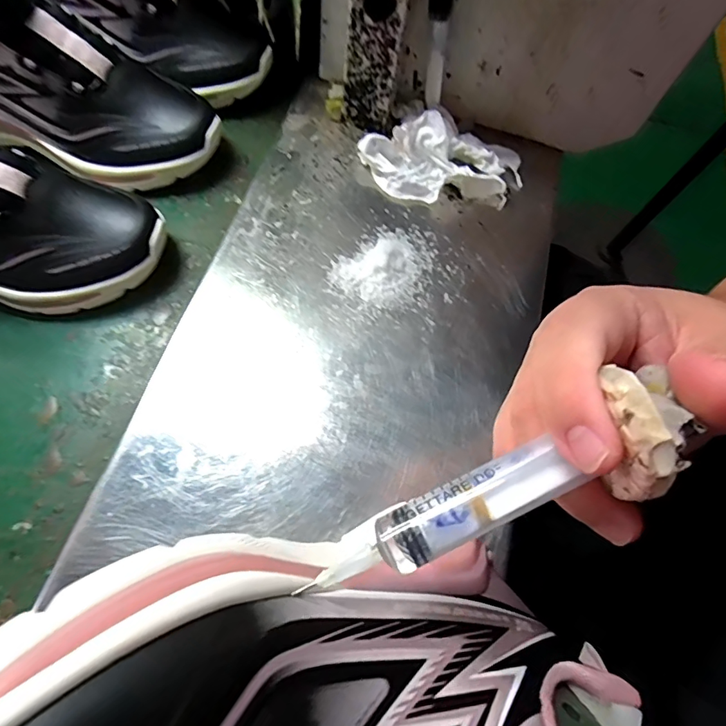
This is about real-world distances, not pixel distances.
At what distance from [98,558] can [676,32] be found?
48.1cm

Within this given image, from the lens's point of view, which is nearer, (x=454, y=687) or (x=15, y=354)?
(x=454, y=687)

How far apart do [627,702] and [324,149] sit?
0.388 meters

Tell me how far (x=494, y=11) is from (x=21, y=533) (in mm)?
459

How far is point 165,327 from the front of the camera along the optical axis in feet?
1.085

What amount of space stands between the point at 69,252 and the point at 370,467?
9.42 inches

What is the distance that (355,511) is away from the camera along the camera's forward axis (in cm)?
26.6

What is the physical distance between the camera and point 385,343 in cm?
31.1

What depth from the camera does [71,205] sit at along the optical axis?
0.988 feet

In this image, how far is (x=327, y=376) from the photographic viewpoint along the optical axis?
0.968ft

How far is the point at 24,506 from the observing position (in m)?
0.276

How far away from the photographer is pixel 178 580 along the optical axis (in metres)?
0.111

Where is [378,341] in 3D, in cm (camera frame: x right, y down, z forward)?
(1.1, -1.5, 31.0)

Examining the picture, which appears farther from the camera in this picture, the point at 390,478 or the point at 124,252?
the point at 124,252

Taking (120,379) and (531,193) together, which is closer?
(120,379)

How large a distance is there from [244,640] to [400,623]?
52mm

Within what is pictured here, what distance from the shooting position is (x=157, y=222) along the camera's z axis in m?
0.324

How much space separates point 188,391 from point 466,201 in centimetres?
25.5

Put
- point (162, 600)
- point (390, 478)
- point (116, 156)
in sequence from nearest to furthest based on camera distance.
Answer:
1. point (162, 600)
2. point (390, 478)
3. point (116, 156)

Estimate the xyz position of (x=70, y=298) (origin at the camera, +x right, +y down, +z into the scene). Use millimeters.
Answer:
(-198, -43, 309)

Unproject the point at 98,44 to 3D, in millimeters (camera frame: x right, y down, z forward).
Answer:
(-190, -229, 330)

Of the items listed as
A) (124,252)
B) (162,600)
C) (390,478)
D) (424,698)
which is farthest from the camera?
(124,252)

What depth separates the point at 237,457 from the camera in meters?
0.269
